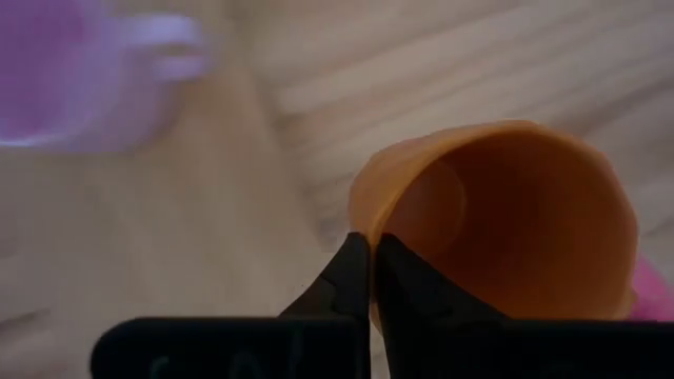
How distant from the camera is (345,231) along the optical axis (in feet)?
0.991

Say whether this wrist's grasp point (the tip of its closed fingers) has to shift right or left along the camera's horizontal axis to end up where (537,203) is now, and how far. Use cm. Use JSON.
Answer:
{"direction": "right", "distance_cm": 7.2}

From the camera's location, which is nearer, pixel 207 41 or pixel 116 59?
pixel 116 59

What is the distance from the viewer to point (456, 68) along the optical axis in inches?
12.05

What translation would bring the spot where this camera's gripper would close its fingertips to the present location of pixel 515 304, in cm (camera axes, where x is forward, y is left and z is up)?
(2.5, -6.0, -2.5)

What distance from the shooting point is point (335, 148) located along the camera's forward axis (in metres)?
0.295

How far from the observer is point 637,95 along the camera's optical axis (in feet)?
1.102

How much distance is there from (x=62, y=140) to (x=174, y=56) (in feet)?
0.253

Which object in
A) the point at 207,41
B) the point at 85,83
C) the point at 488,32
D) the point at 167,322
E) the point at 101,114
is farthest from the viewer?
the point at 488,32

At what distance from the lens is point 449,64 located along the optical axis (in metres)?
0.305

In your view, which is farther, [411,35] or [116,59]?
[411,35]

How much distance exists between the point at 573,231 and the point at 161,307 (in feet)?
0.829

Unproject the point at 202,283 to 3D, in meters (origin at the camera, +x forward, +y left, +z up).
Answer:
(0.244, 0.098, -0.065)

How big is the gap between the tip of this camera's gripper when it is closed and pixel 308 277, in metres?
0.156

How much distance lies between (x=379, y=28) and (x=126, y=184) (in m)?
0.234

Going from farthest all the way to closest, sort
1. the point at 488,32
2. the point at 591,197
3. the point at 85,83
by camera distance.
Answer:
the point at 488,32 → the point at 85,83 → the point at 591,197

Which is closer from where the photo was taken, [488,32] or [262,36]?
[262,36]

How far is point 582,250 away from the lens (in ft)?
0.411

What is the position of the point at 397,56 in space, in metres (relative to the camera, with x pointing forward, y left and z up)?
(0.297, -0.051, 0.120)

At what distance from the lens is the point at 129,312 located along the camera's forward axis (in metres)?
0.239

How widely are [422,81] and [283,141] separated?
13.4 cm

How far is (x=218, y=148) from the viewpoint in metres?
0.238

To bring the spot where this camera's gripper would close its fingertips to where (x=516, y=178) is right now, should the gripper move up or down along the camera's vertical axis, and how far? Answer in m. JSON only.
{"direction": "up", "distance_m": 0.025}

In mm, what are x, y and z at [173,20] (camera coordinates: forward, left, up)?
(159, 78, 81)

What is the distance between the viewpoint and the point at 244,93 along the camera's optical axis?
0.238 m

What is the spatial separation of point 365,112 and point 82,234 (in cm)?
23.1

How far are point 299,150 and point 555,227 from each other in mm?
203
